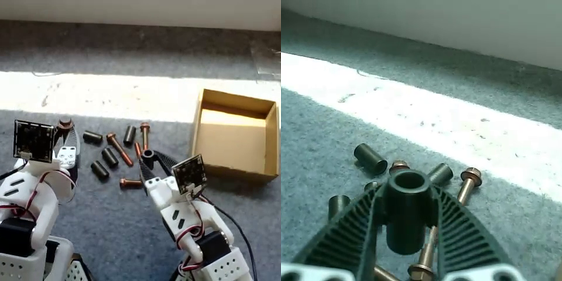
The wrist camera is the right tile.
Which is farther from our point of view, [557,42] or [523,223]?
[557,42]

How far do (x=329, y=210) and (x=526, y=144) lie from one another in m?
0.210

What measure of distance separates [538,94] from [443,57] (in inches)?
6.70

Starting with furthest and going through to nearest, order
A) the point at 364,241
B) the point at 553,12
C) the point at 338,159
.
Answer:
the point at 553,12
the point at 338,159
the point at 364,241

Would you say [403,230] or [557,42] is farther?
[557,42]

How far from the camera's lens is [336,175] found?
0.262 metres

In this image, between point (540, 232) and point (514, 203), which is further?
point (514, 203)

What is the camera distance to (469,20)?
436mm

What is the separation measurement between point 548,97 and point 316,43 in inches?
16.25

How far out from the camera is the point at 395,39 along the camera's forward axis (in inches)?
19.99

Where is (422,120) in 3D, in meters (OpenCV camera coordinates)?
(0.002, -0.024, 0.322)

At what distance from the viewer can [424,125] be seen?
316 mm

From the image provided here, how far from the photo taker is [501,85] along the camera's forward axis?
1.250 feet

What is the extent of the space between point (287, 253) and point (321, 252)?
15.5cm

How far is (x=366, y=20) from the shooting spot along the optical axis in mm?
539

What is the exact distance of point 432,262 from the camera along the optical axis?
193 mm

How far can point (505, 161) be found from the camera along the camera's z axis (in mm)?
272

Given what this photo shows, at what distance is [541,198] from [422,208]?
0.168m

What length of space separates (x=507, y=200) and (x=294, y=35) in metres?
0.515

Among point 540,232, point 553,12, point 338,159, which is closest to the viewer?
point 540,232

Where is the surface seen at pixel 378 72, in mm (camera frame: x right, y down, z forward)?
(-68, -107, 415)

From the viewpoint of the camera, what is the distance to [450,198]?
11.2 cm

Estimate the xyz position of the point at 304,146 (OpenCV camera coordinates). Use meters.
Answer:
(-0.129, 0.007, 0.292)
